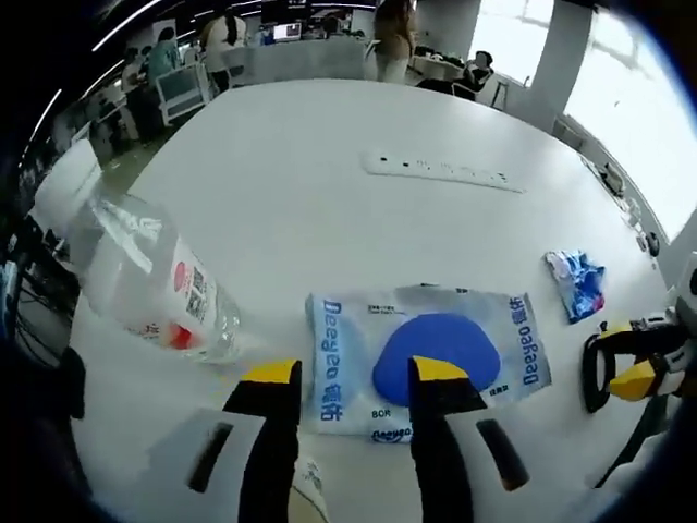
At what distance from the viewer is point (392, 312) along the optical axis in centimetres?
18.0

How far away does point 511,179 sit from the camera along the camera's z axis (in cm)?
34.5

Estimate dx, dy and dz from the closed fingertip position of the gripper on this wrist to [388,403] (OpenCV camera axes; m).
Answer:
(0.027, 0.055, 0.018)

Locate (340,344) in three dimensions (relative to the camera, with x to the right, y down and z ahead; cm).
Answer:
(-1.1, 6.2, 15.8)

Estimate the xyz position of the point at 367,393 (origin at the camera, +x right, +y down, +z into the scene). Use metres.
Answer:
(0.009, 0.098, 0.146)

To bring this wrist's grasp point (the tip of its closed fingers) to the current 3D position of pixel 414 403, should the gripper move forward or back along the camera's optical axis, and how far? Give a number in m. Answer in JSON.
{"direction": "back", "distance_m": 0.043}

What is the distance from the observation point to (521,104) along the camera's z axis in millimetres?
818

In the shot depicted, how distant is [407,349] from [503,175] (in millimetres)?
374

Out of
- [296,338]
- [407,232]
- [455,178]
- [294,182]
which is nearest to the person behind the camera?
[296,338]

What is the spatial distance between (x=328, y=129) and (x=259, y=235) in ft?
0.846

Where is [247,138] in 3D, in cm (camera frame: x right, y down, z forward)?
(-19.3, -21.6, 34.1)

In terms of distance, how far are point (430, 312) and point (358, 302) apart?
2.41 inches

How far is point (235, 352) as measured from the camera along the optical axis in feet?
0.500

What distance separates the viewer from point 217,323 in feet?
0.377

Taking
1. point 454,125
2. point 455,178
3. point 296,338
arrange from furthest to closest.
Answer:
1. point 454,125
2. point 455,178
3. point 296,338

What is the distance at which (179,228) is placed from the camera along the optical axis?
0.223m

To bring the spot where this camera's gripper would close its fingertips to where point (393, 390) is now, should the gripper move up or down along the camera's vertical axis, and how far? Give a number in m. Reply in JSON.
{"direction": "down", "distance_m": 0.045}

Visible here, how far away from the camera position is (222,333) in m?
0.122

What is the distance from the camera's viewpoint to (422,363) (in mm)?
99

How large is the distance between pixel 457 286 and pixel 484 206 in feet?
0.490

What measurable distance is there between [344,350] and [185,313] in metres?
0.111

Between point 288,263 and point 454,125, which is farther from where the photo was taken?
point 454,125

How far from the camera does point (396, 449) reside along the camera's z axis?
12.7 cm

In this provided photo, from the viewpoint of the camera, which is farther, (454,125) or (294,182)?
(454,125)

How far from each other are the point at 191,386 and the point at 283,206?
21.1cm

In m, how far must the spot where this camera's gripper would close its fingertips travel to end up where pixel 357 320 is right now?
0.048

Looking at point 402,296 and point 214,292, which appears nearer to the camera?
point 214,292
